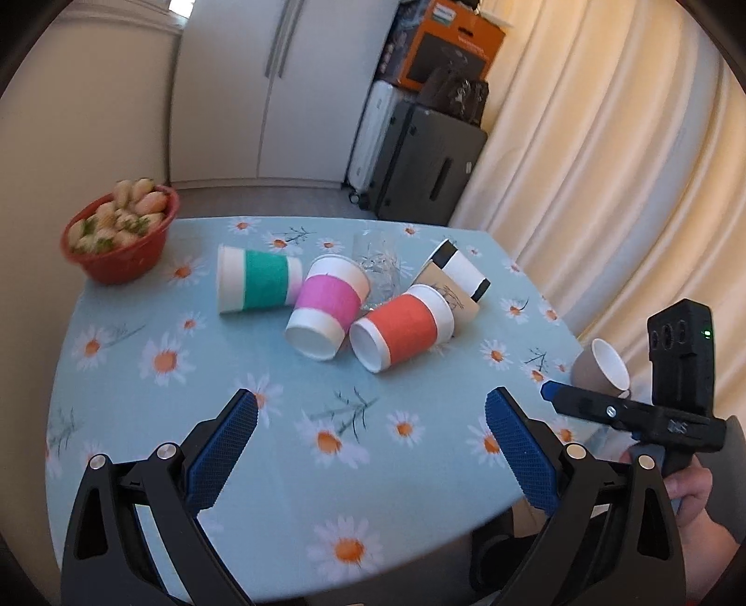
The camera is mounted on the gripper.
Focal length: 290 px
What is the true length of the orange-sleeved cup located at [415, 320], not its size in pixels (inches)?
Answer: About 4.3 in.
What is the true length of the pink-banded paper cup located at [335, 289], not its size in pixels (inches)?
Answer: About 4.3 in.
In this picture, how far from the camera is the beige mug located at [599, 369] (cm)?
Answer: Its depth is about 30.6 cm.
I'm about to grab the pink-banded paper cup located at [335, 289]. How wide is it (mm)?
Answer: I'd say 60 mm.
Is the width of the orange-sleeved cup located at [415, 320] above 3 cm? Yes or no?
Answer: Yes.
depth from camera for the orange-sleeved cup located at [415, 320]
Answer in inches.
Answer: Approximately 11.0 in.
